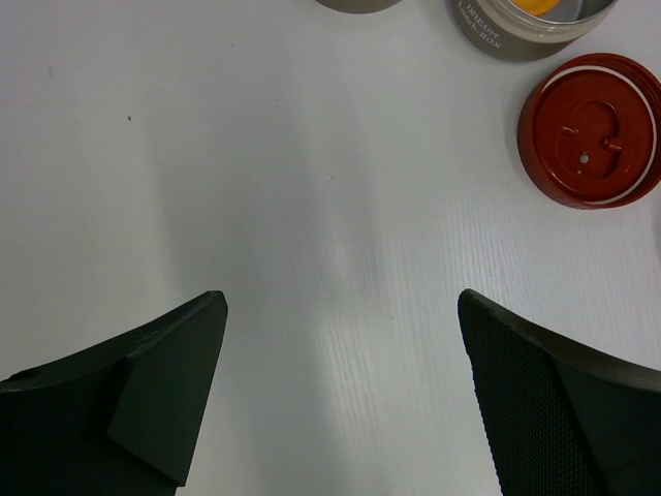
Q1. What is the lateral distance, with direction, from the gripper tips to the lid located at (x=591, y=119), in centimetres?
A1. 20 right

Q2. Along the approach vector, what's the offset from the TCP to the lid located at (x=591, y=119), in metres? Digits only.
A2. 0.20

